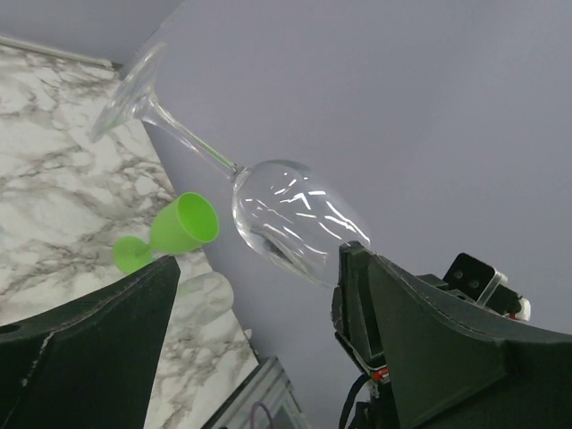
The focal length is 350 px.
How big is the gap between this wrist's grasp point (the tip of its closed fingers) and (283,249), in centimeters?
7.6

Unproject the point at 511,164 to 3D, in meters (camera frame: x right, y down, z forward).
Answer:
(0.343, -0.084, 0.533)

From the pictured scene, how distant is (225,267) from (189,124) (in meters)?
0.327

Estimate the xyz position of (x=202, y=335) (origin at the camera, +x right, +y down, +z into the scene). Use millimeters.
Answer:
(-162, 219, 655)

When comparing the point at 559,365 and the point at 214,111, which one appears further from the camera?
the point at 214,111

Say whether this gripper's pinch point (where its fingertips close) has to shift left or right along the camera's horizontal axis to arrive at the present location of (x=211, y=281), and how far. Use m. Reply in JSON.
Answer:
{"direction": "left", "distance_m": 0.106}

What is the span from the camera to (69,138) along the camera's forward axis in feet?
1.956

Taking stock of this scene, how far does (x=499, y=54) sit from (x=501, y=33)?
0.095 ft

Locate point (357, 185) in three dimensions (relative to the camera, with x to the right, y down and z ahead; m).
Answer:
(0.124, -0.061, 0.640)

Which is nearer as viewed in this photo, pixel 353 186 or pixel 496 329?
pixel 496 329

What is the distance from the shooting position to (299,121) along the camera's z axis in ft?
2.166

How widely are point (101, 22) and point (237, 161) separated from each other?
14.24 inches

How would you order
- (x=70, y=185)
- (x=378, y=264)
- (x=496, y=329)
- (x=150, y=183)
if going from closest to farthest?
(x=496, y=329)
(x=378, y=264)
(x=70, y=185)
(x=150, y=183)

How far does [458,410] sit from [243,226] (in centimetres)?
16.9

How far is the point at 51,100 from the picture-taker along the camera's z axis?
0.598 metres

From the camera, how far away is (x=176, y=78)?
0.752 m

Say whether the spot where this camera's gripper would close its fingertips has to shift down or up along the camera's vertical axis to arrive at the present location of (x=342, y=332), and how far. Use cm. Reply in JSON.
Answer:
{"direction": "down", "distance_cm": 6.7}

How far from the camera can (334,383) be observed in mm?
743

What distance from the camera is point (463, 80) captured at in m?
0.537

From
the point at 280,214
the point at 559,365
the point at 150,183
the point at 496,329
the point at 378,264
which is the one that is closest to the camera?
the point at 559,365

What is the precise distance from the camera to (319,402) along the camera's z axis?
769 mm

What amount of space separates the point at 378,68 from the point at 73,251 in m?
0.565

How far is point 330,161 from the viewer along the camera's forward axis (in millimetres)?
652

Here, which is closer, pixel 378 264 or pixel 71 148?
pixel 378 264

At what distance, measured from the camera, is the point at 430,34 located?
0.543 m

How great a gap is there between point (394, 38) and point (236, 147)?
0.355 m

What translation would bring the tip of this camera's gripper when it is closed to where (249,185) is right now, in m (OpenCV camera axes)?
(-0.018, -0.040, 0.071)
